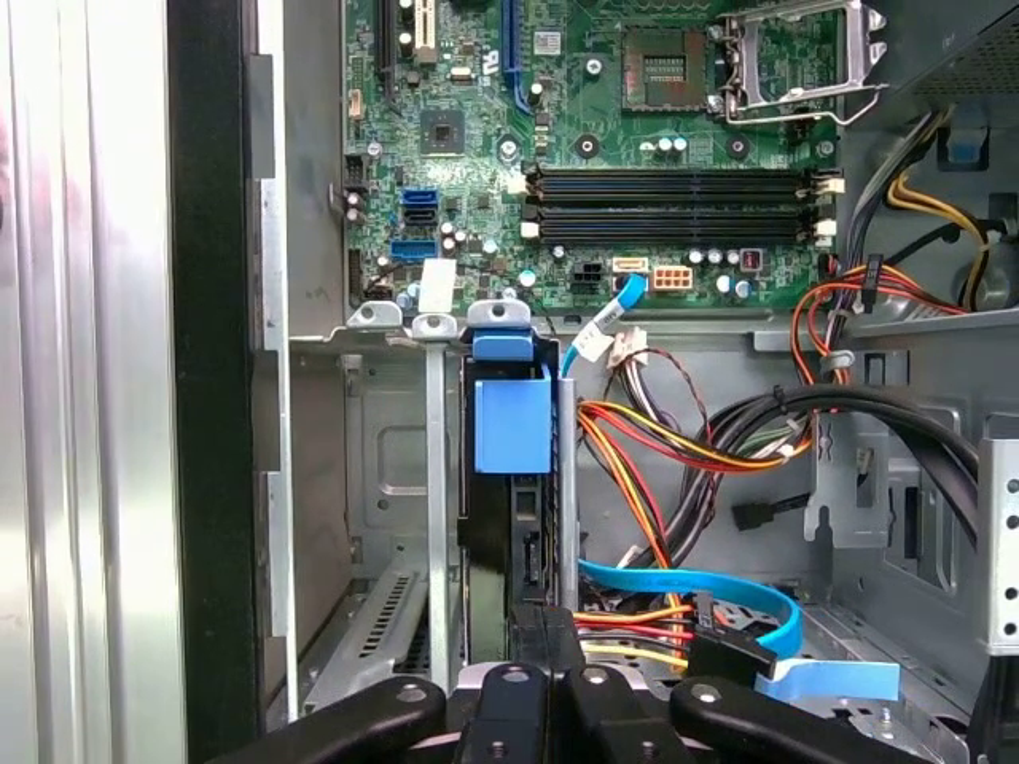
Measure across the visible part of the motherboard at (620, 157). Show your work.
Real size ≈ 24.2 cm
Edges: (344, 157), (836, 157)
Size in pixels = 836 - 344 = 492 px
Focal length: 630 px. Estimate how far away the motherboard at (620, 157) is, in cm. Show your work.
Depth = focal length * real size / size in pixels = 630 * 24.2 / 492 = 31.0 cm
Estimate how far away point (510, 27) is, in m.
0.301
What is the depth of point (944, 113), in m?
0.296
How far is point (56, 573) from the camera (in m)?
0.335
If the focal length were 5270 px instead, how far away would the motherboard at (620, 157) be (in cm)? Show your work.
Depth = focal length * real size / size in pixels = 5270 * 24.2 / 492 = 259.2 cm
